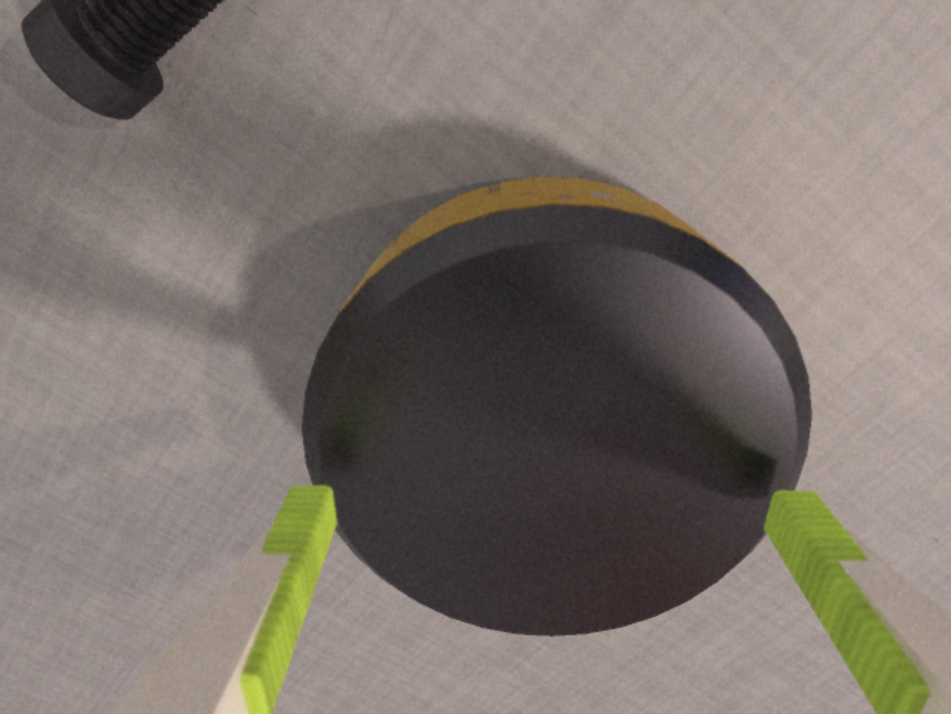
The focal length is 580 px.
the point at (798, 604) left/right of gripper = right
the point at (519, 412) ahead of fingertips along the approach axis = 6 millimeters
which closer to hand, the can seen at (554, 409) or the point at (162, 502) = the can seen at (554, 409)
sideways move to the point at (519, 412) = left: 5 millimeters
fingertip approach distance the point at (798, 604) = 40 millimeters
wrist-cam vertical offset from the tool axis to the point at (519, 412) = up: 13 millimeters
